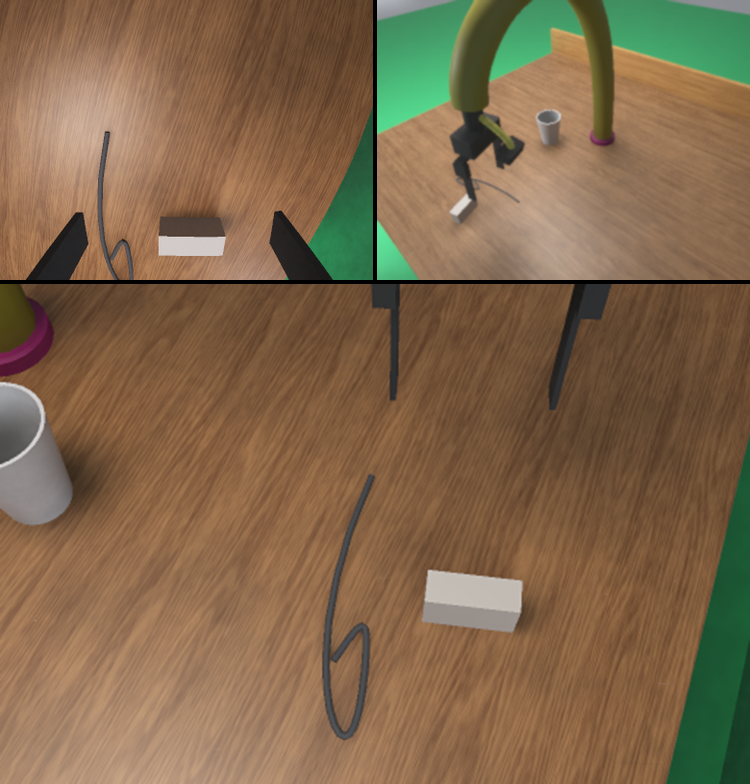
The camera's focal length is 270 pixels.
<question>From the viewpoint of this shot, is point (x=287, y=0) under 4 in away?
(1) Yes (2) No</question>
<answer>2</answer>
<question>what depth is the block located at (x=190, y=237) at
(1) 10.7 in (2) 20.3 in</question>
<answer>1</answer>
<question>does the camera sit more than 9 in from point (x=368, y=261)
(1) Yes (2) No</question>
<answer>1</answer>
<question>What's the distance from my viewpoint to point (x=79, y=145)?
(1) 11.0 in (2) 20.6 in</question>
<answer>1</answer>
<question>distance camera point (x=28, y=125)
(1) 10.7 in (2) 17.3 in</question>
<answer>1</answer>
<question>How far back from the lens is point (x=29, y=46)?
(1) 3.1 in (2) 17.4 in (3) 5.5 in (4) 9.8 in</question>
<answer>4</answer>
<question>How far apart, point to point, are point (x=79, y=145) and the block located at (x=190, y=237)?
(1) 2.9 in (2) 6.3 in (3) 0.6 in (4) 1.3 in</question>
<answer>2</answer>
